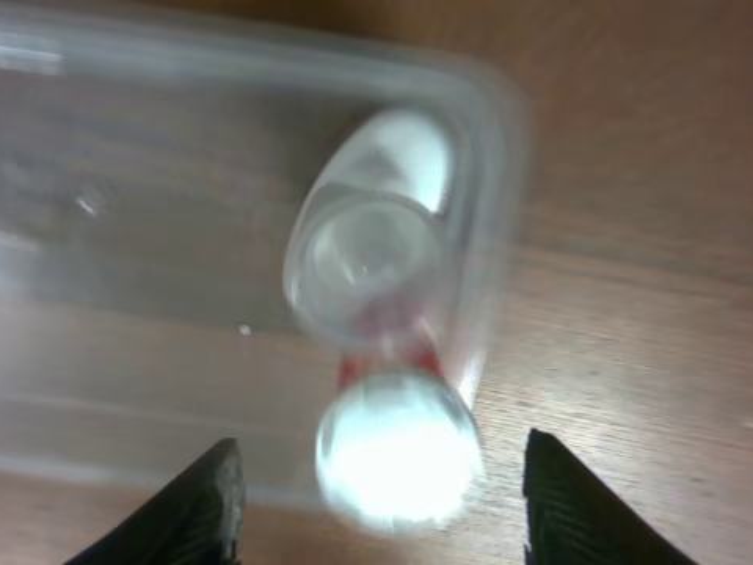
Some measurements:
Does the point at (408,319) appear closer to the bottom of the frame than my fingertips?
No
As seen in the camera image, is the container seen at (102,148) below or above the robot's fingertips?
Above
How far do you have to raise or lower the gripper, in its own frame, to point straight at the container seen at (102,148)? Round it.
Up by 0.03 m
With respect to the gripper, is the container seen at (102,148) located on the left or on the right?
Left
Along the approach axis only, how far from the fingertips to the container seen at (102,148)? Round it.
0.16 m
